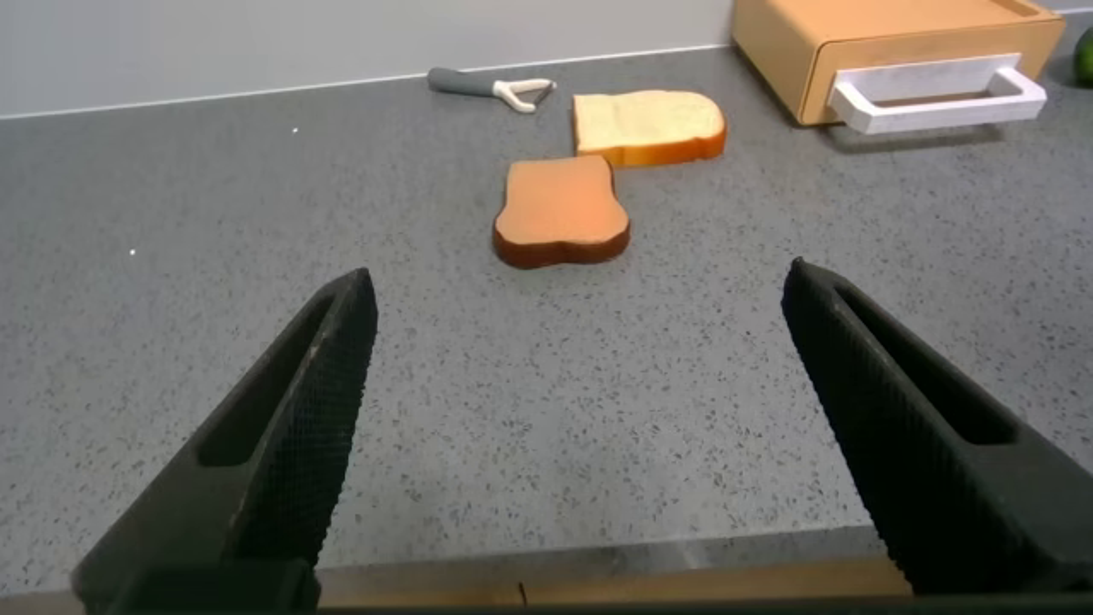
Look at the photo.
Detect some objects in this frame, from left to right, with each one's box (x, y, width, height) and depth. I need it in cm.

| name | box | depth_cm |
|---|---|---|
| gray and white tool | [427, 68, 130, 45] | 60.4 |
| brown toy bread slice | [494, 155, 136, 113] | 40.0 |
| brown toy bread slice | [574, 91, 154, 75] | 48.1 |
| wooden box with handle | [733, 0, 333, 133] | 45.2 |

